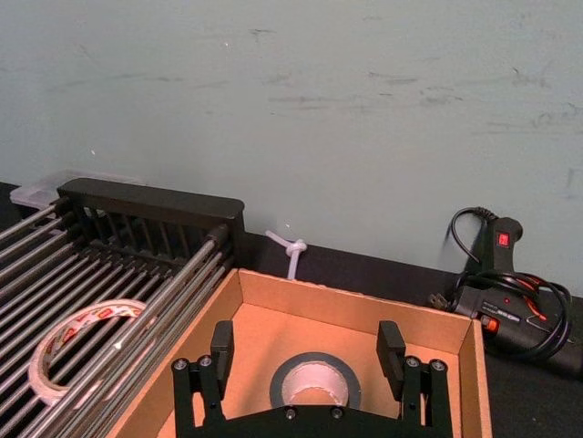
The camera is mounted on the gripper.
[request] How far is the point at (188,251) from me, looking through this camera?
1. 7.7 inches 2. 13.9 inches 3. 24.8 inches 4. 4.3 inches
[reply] 2. 13.9 inches
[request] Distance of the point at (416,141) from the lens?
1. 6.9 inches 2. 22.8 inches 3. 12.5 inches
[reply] 3. 12.5 inches
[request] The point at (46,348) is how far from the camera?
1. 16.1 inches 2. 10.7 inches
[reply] 2. 10.7 inches
